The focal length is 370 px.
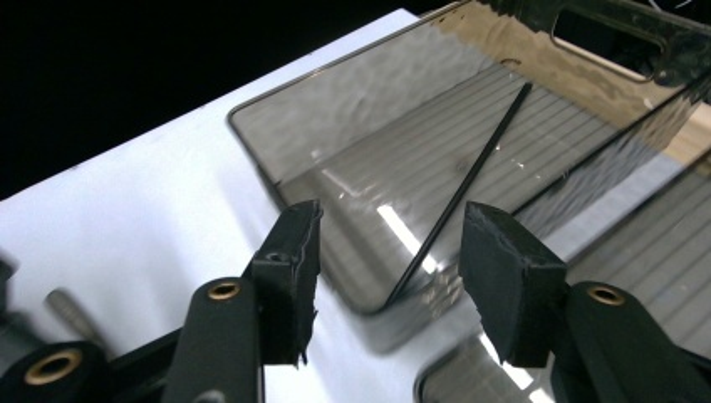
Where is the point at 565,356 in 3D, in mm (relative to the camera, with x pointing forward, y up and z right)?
(67, -29, 39)

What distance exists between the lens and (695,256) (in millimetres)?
207

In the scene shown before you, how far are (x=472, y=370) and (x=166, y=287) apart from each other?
0.653 ft

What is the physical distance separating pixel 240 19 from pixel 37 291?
503 millimetres

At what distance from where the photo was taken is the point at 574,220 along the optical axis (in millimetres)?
231

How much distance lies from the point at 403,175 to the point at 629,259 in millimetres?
148

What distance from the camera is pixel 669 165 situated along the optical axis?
0.798ft

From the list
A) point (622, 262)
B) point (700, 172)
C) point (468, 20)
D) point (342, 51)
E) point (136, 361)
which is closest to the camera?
point (136, 361)

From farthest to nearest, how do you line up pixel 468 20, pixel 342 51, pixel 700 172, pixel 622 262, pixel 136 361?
pixel 342 51 > pixel 468 20 > pixel 700 172 > pixel 622 262 > pixel 136 361

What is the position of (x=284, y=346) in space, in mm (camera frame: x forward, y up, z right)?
(74, -30, -14)

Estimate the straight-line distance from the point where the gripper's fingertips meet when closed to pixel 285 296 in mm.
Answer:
48

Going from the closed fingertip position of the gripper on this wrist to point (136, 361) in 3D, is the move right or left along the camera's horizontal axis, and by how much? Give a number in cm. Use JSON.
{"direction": "left", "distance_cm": 4.6}

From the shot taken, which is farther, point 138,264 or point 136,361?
point 138,264

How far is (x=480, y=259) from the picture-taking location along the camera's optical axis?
8.9cm

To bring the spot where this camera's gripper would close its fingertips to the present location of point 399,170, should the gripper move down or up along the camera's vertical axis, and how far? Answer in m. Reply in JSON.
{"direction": "up", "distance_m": 0.030}

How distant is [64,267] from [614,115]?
1.396 feet

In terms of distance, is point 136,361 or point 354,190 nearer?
point 136,361

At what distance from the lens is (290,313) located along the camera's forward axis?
0.072m

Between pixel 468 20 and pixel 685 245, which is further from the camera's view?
pixel 468 20

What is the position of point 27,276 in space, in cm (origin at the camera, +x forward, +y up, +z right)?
(26.7, -5.5, -24.1)

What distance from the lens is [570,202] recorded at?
20.1cm

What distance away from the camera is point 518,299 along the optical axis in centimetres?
7.1

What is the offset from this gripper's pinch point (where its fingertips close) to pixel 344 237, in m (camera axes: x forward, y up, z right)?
(0.135, -0.018, -0.016)

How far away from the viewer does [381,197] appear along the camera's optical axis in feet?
0.860

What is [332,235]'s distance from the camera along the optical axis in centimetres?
25.0

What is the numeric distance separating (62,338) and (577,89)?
41.1 cm

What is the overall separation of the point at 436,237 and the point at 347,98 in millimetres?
118
